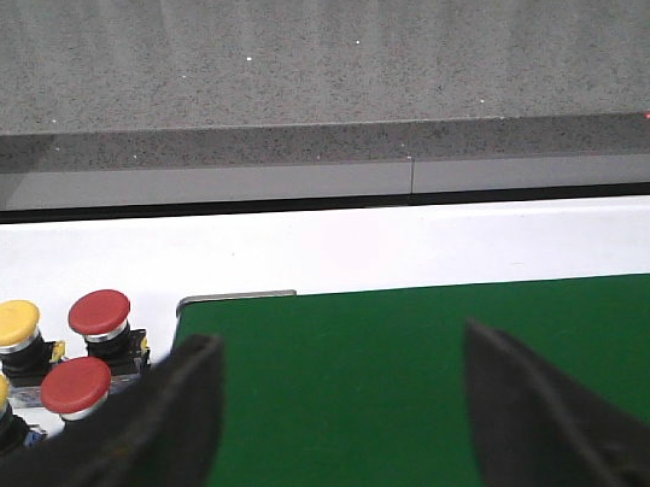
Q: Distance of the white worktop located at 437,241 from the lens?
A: 21.3 inches.
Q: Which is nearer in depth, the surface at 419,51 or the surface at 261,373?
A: The surface at 261,373.
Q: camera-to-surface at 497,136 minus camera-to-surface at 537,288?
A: 5.6 inches.
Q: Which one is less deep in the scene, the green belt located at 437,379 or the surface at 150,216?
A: The green belt located at 437,379.
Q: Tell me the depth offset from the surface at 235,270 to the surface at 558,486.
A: -17.5 inches.
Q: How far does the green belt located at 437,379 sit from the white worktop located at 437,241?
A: 8.6 inches.
